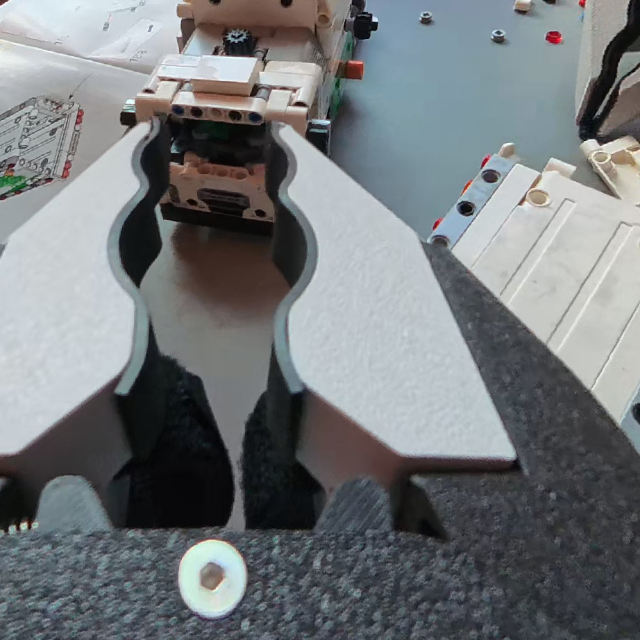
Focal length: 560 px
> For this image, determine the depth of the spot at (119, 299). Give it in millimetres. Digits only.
82
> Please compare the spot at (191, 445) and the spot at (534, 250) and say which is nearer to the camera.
spot at (534, 250)
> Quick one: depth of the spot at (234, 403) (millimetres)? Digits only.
223
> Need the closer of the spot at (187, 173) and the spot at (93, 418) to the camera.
spot at (93, 418)
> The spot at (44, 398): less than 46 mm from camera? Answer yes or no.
No.
